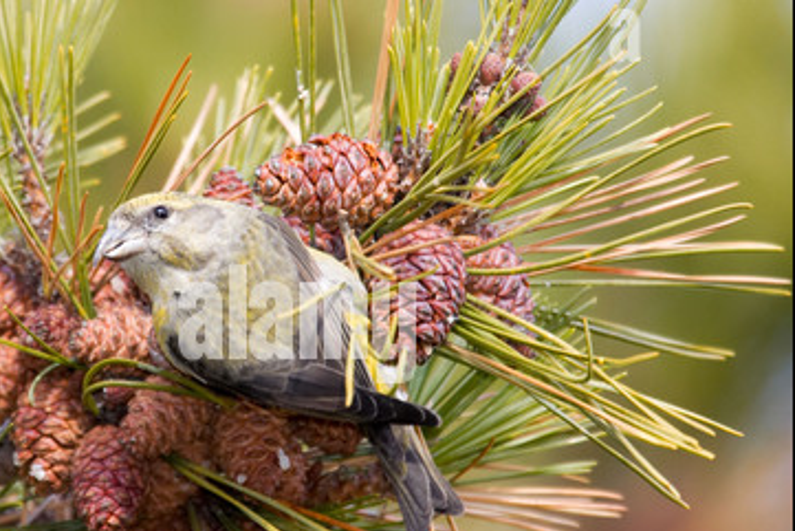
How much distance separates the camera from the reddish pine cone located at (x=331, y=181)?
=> Looks like 21.0 inches.
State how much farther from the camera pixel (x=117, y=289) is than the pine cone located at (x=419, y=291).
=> Around 3.3 inches deeper.
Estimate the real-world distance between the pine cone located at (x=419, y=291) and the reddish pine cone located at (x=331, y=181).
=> Roughly 1.8 inches in a straight line.
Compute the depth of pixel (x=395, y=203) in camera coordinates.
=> I'd estimate 22.1 inches.
